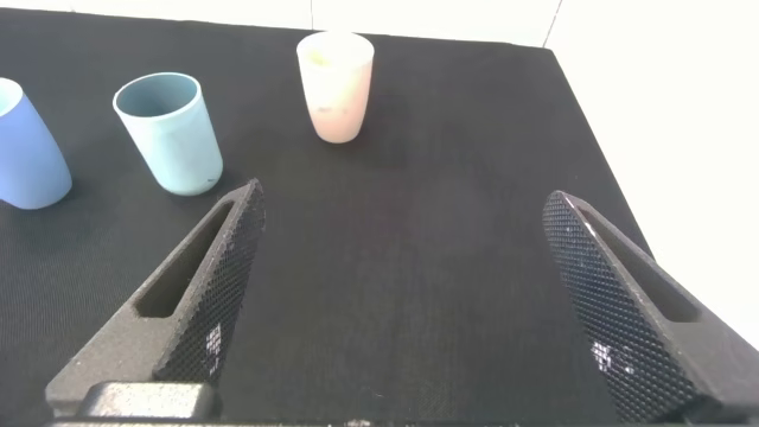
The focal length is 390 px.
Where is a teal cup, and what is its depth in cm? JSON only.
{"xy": [172, 131], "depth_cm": 32.5}
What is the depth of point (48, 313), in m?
0.31
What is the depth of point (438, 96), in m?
0.53
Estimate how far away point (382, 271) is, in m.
0.35
